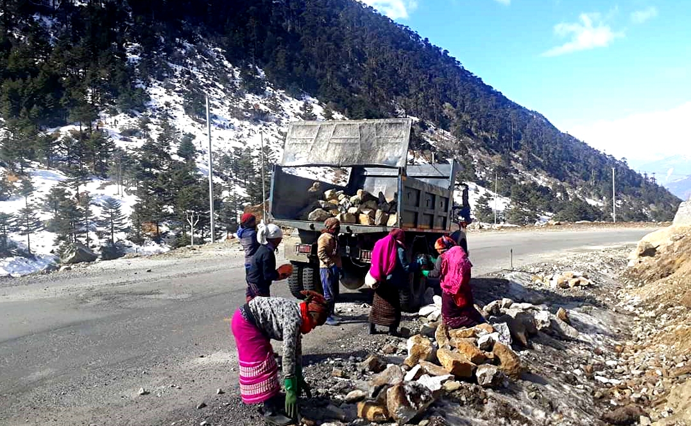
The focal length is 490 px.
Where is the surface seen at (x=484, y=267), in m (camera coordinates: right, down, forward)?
(3.69, 1.45, 13.09)

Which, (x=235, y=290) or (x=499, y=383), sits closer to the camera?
(x=499, y=383)

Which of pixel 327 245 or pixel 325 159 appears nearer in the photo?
pixel 327 245

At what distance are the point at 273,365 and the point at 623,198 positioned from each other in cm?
8502

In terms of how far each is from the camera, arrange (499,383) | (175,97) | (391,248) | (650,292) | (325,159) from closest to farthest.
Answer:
1. (499,383)
2. (391,248)
3. (325,159)
4. (650,292)
5. (175,97)

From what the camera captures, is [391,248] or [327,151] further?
[327,151]

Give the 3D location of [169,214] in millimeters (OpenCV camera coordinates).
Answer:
(-11162, 122, 31234)

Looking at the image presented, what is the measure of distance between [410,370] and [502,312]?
260 centimetres

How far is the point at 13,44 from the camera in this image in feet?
161

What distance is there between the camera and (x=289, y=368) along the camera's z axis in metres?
3.49

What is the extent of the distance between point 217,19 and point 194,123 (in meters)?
34.3

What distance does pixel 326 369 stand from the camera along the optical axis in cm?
497

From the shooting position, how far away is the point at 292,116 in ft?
185

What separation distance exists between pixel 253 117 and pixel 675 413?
5135 centimetres

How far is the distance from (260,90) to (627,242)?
156 feet

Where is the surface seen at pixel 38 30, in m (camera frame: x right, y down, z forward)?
(-33.68, -20.01, 54.22)

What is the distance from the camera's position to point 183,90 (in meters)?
53.6

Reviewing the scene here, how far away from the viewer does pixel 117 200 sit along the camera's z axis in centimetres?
3338

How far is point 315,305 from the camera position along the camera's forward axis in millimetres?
3668

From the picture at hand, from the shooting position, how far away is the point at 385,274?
5914 mm

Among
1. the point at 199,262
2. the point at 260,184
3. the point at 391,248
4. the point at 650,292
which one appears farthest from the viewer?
the point at 260,184

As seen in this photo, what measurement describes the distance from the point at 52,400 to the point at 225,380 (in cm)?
144

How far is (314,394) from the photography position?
14.0 feet
